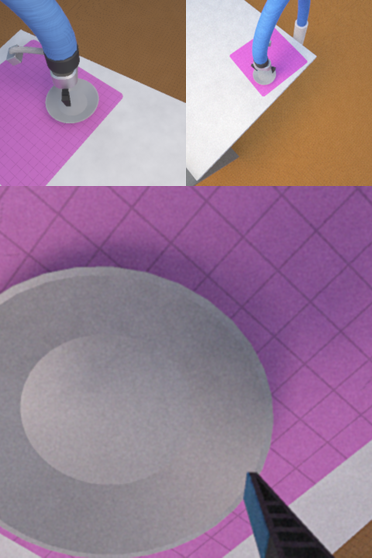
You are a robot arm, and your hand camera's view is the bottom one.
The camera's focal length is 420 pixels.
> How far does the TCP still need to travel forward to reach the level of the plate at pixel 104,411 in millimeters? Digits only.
51
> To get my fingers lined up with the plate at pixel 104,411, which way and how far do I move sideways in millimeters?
left: 9
